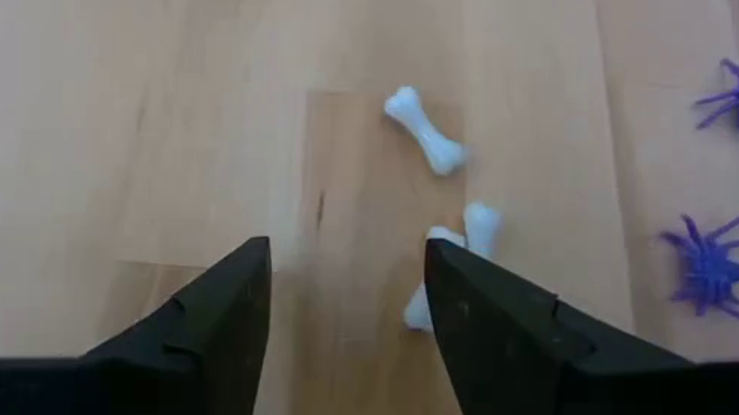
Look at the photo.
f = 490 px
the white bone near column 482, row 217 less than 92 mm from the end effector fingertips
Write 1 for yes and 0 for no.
1

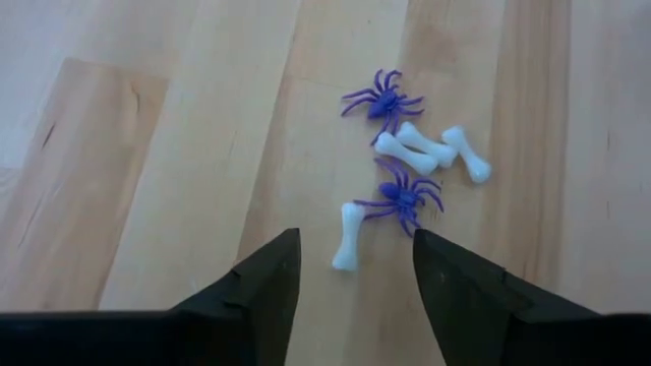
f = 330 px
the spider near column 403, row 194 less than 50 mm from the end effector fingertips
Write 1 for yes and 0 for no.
1

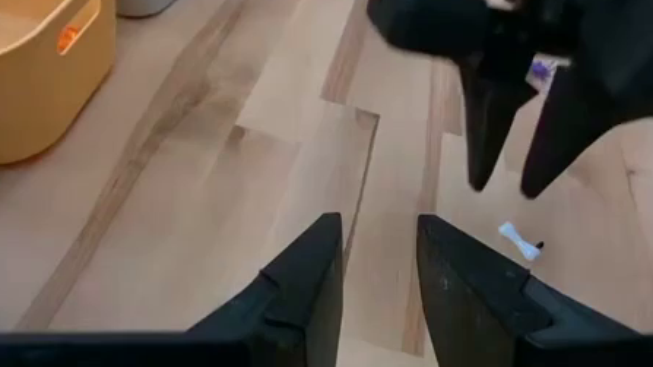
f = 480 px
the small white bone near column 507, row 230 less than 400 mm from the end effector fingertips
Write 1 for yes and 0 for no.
1

